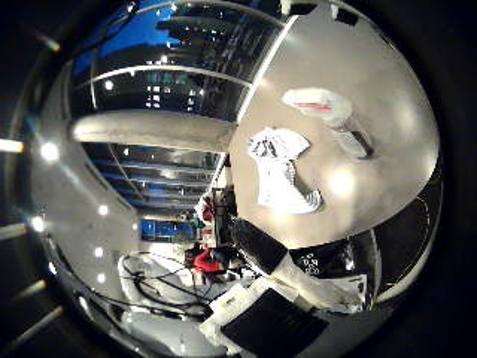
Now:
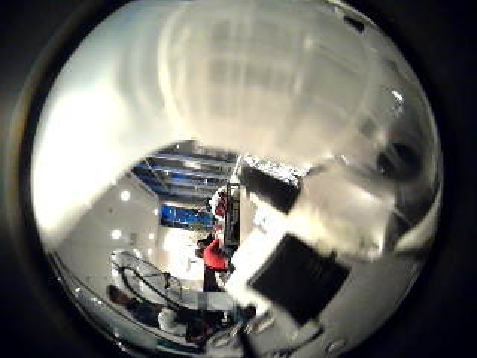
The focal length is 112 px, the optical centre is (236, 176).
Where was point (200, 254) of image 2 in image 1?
[188, 265]
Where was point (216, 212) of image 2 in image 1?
[204, 217]
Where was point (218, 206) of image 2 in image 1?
[205, 211]
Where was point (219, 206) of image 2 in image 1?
[207, 211]
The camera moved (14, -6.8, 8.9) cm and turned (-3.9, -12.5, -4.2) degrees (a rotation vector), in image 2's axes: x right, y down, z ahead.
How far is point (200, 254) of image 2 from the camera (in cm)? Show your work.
In image 1: (188, 265)
Lens distortion: too large to triangulate
Depth by eye ≈ 205.6 cm
